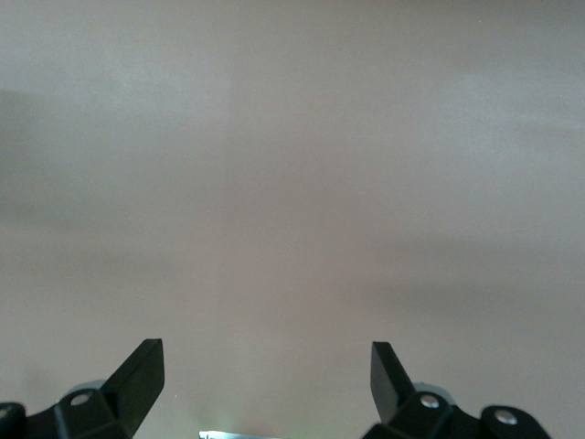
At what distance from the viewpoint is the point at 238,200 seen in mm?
591

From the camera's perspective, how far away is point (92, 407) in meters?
0.105

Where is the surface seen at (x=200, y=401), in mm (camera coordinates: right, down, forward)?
(-181, 345, 673)

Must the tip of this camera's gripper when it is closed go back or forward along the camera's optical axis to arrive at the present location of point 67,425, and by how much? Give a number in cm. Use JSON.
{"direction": "back", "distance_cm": 6.7}

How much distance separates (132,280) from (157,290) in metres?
0.048

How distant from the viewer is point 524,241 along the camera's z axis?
59.3cm

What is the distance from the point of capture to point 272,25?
53.3 centimetres

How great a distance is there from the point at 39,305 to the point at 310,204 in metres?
0.526

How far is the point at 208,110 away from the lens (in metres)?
0.561

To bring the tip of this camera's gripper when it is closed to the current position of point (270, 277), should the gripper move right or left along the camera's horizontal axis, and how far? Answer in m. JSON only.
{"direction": "left", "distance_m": 0.032}

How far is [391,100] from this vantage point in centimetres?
55.1

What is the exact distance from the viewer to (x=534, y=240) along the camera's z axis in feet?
1.943

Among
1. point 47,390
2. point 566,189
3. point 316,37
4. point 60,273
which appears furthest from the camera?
point 47,390

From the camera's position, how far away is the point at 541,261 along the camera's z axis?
23.60 inches

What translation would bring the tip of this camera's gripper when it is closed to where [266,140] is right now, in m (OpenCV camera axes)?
(-0.035, -0.189, 0.405)

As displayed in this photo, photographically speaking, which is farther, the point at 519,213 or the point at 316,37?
the point at 519,213

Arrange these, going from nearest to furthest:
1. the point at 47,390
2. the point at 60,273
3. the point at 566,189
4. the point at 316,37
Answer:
the point at 316,37 → the point at 566,189 → the point at 60,273 → the point at 47,390

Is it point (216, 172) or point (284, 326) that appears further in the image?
point (284, 326)

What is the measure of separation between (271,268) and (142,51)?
1.322 ft

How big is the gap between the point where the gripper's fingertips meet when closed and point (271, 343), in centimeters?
50.8

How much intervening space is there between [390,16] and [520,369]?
64.8cm

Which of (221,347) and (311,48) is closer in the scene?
(311,48)

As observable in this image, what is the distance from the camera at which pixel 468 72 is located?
54.0 centimetres

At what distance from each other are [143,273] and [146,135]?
0.782 ft

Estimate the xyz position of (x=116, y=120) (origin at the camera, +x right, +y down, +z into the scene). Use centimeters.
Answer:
(-28.8, -16.3, 56.8)

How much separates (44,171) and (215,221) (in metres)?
0.298

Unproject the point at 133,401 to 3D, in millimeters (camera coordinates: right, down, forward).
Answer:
(-56, 63, 122)
